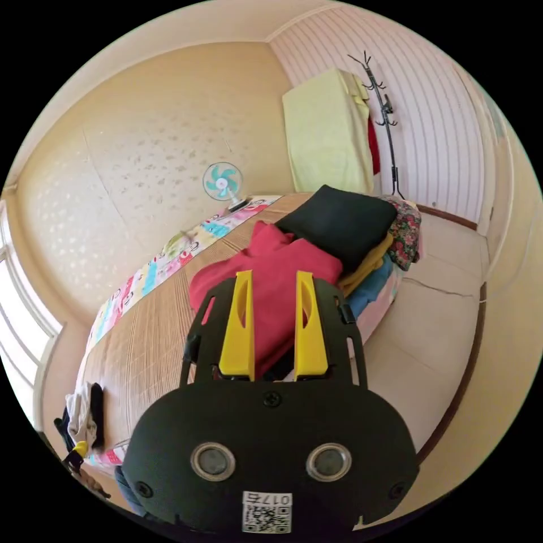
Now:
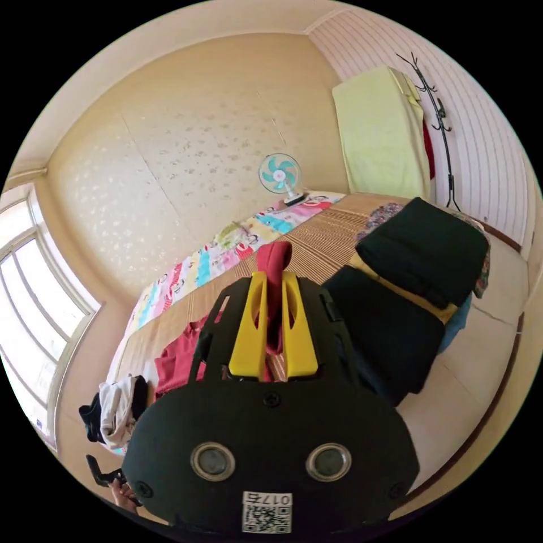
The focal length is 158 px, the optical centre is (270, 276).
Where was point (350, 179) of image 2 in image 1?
[296, 182]
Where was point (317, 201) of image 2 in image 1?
[256, 205]
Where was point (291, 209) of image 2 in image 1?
[233, 214]
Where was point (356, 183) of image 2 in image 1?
[301, 185]
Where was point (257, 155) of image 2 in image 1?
[204, 165]
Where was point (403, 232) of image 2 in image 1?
[302, 216]
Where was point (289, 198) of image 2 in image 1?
[233, 204]
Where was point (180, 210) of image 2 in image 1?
[129, 223]
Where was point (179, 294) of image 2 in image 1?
[128, 305]
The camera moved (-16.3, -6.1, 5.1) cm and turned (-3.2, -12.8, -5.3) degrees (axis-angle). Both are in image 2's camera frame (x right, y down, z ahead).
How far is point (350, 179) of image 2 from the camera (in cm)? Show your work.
Same point in image 1: (296, 182)
Lens distortion: too large to triangulate
Estimated depth: about 161.3 cm
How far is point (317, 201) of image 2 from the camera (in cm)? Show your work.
Same point in image 1: (256, 205)
Lens distortion: too large to triangulate
Estimated depth: about 114.2 cm
